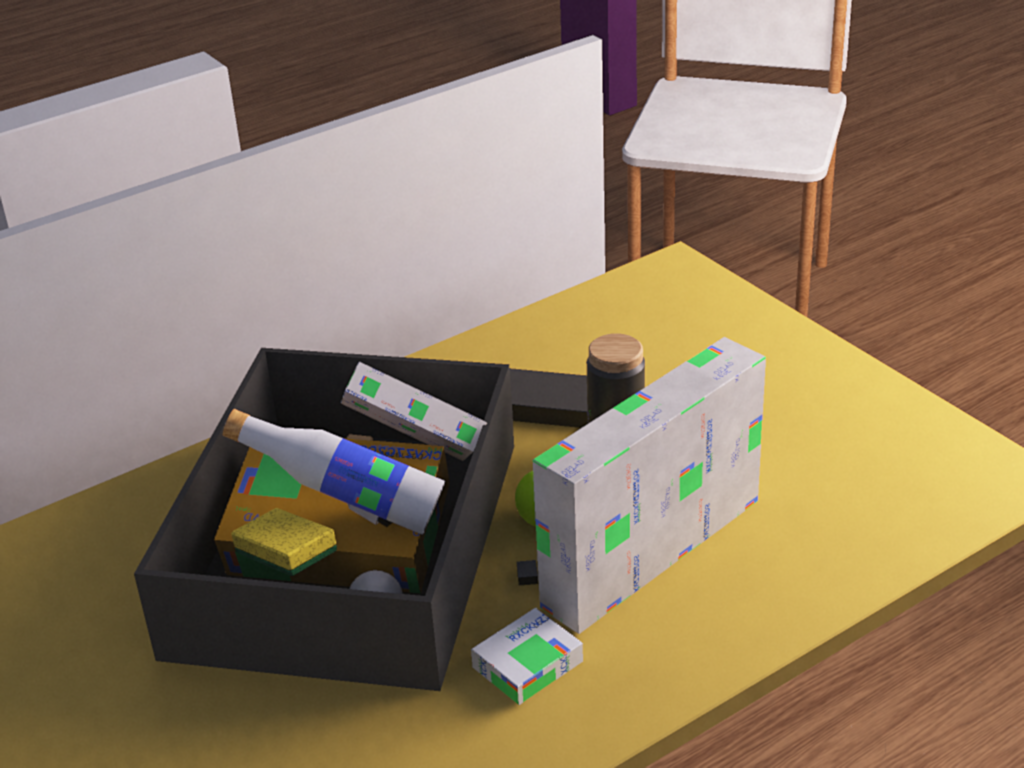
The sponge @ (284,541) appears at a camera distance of 1.58 m.
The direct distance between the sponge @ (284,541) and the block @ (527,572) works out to 0.27 m.
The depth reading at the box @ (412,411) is 1.70 m.
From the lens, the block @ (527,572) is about 1.67 m away.
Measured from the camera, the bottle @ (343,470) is 1.60 m away.
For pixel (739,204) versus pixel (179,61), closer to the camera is pixel (179,61).
